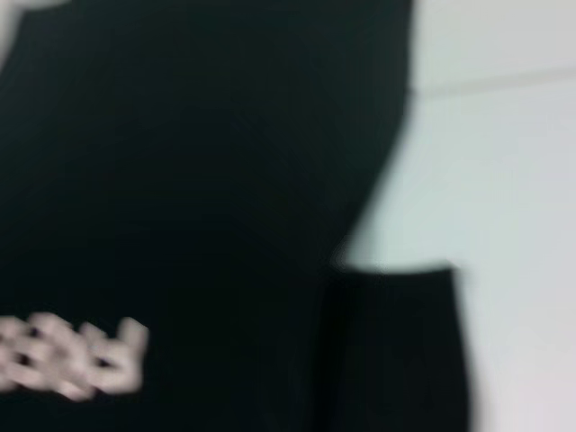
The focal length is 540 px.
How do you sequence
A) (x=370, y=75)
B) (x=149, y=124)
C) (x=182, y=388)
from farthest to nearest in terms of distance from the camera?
(x=149, y=124)
(x=370, y=75)
(x=182, y=388)

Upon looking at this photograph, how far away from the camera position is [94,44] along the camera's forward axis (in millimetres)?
660

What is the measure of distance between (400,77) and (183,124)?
0.207m

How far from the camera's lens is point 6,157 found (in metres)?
0.615

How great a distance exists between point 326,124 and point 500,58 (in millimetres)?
136

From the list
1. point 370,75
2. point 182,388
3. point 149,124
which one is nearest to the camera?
point 182,388

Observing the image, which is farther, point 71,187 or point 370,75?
point 71,187

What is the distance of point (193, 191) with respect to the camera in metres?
0.464

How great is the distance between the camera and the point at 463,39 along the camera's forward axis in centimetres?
42.0

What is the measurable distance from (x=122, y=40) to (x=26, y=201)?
0.711ft

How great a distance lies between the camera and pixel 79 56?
661mm

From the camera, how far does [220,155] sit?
473mm

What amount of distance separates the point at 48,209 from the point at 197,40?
0.227m

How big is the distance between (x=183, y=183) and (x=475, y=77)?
251mm

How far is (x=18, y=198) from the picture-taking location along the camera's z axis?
565 mm

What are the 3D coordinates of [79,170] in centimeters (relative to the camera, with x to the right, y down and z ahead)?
(-21.3, -4.6, 54.5)

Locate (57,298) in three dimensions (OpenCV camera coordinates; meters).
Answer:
(-0.201, 0.069, 0.467)

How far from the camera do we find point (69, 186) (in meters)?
0.539

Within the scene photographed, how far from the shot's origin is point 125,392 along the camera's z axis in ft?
1.284

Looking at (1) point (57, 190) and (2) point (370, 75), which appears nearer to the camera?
(2) point (370, 75)

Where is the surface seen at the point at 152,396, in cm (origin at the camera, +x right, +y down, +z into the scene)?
(-9.8, 12.4, 38.0)

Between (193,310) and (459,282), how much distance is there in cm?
18.9

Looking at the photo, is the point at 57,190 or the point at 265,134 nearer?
the point at 265,134
